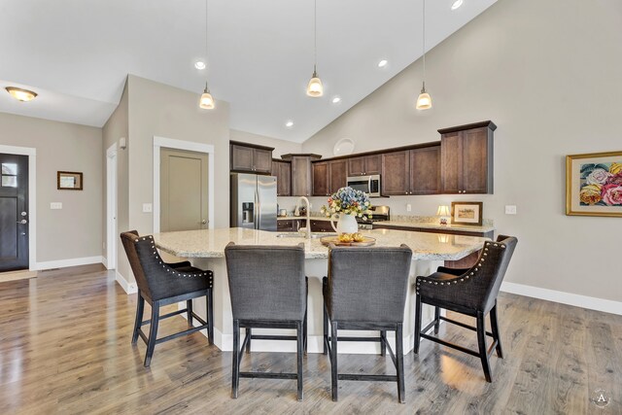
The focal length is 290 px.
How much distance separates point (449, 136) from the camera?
14.3 ft

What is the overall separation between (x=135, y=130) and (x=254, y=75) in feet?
6.30

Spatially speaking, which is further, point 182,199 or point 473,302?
point 182,199

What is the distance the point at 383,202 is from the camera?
5.65 meters

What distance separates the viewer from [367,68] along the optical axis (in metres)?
4.98

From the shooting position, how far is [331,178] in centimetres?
622

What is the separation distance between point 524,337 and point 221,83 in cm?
497

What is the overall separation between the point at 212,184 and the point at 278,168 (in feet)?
6.26

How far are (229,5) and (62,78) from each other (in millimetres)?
2468

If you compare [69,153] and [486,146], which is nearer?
[486,146]

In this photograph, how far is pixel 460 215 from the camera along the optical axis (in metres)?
4.54

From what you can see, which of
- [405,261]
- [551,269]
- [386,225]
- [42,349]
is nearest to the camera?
[405,261]

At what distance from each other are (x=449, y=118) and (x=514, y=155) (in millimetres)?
1154

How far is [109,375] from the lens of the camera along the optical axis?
6.86ft

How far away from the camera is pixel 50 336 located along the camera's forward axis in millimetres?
2691

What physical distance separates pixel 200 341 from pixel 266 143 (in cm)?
470

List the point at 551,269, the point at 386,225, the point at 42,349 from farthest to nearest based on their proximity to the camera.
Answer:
the point at 386,225
the point at 551,269
the point at 42,349

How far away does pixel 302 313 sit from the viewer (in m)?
1.83

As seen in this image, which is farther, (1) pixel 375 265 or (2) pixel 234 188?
(2) pixel 234 188

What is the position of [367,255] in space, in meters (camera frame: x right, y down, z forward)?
(0.34, 0.28, 1.71)

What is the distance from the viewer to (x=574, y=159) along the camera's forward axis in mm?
3557

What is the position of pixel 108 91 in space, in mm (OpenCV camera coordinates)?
(-2928, -1671, 4133)

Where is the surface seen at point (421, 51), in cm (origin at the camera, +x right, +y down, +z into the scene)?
(188, -265, 487)
